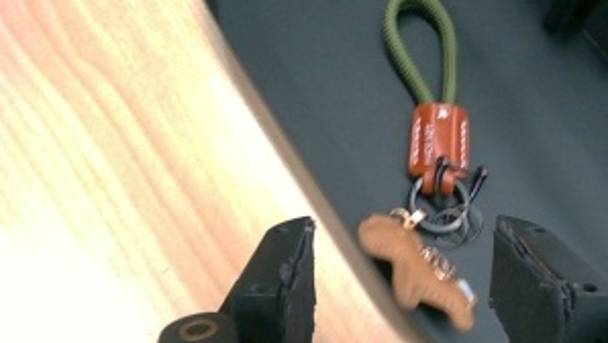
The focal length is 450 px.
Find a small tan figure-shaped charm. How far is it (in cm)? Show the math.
Pixel: (425, 282)
Edge pixels: (379, 215), (457, 329)
Span in the image = sqrt((457 - 379)**2 + (329 - 215)**2) = 138 px
Actual span ~ 5.8 cm
Depth = focal length * actual span / span in the image = 450 * 5.8 / 138 = 18.9 cm
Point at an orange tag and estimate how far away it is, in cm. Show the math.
Pixel: (441, 119)
Edge pixels: (411, 149), (468, 149)
Span in the image = 468 - 411 = 57 px
Actual span ~ 2.5 cm
Depth = focal length * actual span / span in the image = 450 * 2.5 / 57 = 19.7 cm
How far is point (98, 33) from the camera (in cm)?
22.2
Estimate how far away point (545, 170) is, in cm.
20.0
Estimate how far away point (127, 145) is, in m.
0.21
